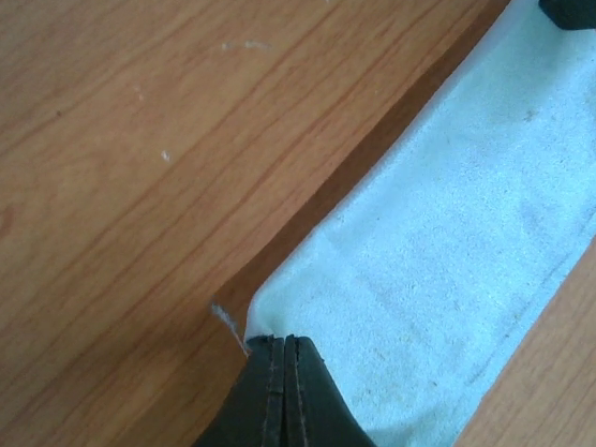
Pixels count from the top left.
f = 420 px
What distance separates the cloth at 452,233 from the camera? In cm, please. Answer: 11.5 centimeters.
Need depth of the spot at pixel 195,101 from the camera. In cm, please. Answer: 10.2 centimeters.
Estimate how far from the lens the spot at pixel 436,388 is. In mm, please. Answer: 113 millimeters.
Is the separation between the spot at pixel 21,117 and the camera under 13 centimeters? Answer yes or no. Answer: Yes.
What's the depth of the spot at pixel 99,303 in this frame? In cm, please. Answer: 9.5 centimeters.
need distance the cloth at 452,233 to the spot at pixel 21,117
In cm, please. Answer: 11.1 centimeters.
